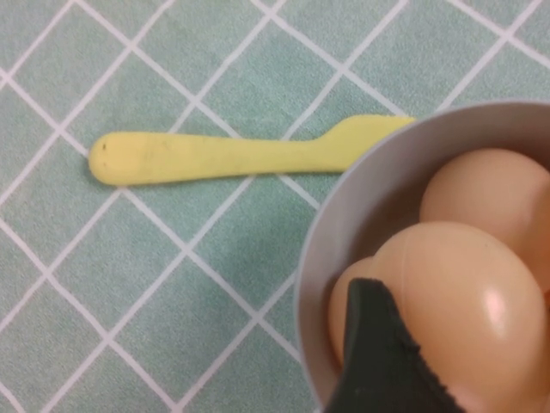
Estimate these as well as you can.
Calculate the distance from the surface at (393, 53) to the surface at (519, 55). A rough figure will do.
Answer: About 47 millimeters, straight-line.
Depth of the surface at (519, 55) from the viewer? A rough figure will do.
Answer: Somewhere near 202 millimeters.
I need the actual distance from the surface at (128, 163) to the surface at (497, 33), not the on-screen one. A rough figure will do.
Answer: That's roughly 158 millimeters.
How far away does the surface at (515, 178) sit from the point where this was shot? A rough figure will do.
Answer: Roughly 152 millimeters.
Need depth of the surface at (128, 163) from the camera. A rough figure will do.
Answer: Depth: 223 millimeters.
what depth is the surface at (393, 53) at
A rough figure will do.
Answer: It's about 213 millimeters away.
